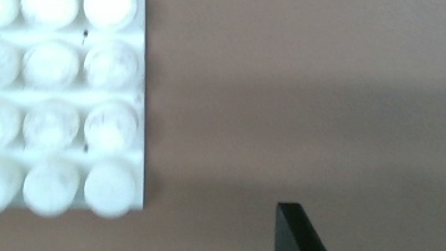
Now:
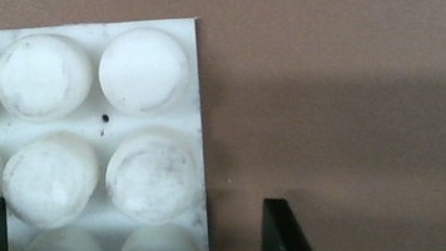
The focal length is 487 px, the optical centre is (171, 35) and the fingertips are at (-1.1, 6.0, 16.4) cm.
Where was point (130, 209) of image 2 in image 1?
[97, 84]
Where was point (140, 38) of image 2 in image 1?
out of view
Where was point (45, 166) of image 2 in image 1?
[49, 55]
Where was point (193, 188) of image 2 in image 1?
[135, 75]
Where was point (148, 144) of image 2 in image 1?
[110, 47]
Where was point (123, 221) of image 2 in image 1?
[93, 96]
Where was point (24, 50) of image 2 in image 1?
out of view
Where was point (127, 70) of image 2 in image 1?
[100, 2]
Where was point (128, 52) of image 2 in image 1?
out of view
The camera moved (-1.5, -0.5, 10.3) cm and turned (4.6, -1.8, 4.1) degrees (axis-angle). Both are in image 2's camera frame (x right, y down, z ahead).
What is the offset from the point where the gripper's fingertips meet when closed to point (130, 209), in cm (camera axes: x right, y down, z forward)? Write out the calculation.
In image 1: (97, 84)
Lens distortion: small
Corrected for the turn = (97, 84) rotated by (-4.6, 1.8, -4.1) degrees = (117, 128)
Shift in y = 128 - 209 = -81 px
Pixels from centre = 128 - 35 = 93 px
Depth = (focal length · move down - pixels from centre · move ahead) / shift = (487 · (-0.5) - 93 · 10.3) / (-81) = (-243.5 - 957.9) / (-81) = -1201.4 / (-81) = 14.8 cm
Right of the camera = (x - centre x) · depth / focal length = (130 - 171) · 14.8 / 487 = -1.2 cm
Down from the camera = (y - centre y) · depth / focal length = (209 - 35) · 14.8 / 487 = 5.3 cm
Offset = (right, down, depth) - fingertips = (-1.2, 5.3, 14.8) - (-1.1, 6.0, 16.4) = (-0.1, -0.7, -1.6) cm
Would closing now pinch that exact spot? yes
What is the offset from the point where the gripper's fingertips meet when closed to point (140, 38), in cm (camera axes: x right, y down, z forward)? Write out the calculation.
In image 1: out of view, so can't triangulate
Depth ≈ 14.7 cm
Right of the camera = (x - centre x) · depth / focal length = (140 - 171) · 14.7 / 487 = -0.9 cm
Down from the camera = (y - centre y) · depth / focal length = (38 - 35) · 14.7 / 487 = 0.1 cm
Offset = (right, down, depth) - fingertips = (-0.9, 0.1, 14.7) - (-1.1, 6.0, 16.4) = (0.2, -5.9, -1.7) cm
Would closing now pinch that exact spot? no
